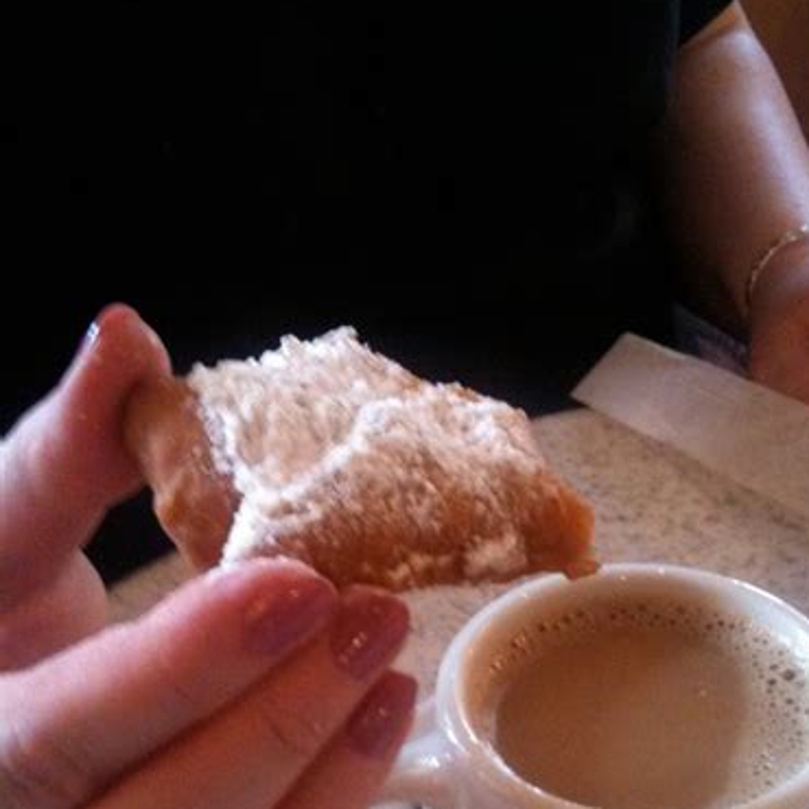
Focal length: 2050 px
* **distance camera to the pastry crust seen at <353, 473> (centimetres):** 38.6
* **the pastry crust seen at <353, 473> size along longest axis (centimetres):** 9.1
